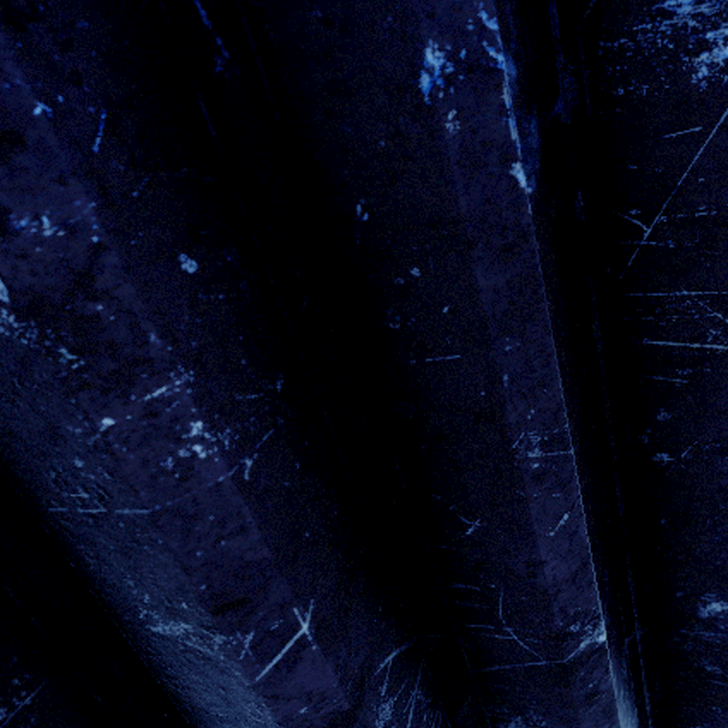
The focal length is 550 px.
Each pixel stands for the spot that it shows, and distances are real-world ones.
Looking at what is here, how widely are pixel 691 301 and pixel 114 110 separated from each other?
3.10 ft

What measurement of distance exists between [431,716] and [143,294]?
40.9 inches

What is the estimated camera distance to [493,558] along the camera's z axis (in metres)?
0.99

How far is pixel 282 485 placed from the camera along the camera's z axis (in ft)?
2.58

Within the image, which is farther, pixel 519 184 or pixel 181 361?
pixel 519 184

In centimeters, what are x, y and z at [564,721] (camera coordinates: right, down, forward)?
(44, 78, 115)

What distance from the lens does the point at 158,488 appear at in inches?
26.7

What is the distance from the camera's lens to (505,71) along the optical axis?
0.68 meters

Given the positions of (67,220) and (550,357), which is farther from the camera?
(550,357)

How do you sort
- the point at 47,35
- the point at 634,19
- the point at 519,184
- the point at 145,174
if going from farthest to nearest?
the point at 634,19 > the point at 519,184 > the point at 145,174 > the point at 47,35

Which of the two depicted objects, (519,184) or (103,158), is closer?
(103,158)

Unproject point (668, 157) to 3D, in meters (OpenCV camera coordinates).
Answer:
(0.50, -0.34, 0.88)

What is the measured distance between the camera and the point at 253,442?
743 mm

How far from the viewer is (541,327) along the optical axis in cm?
80

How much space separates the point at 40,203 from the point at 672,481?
4.02 feet

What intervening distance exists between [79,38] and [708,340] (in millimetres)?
1053

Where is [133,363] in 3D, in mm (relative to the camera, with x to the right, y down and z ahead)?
(-252, 0, 627)

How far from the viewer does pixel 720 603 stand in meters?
1.26

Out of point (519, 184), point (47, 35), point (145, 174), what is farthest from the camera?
point (519, 184)

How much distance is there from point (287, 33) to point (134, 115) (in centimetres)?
21

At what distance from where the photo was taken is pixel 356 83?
0.68 meters

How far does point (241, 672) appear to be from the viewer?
0.81m

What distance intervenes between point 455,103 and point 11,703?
100 centimetres
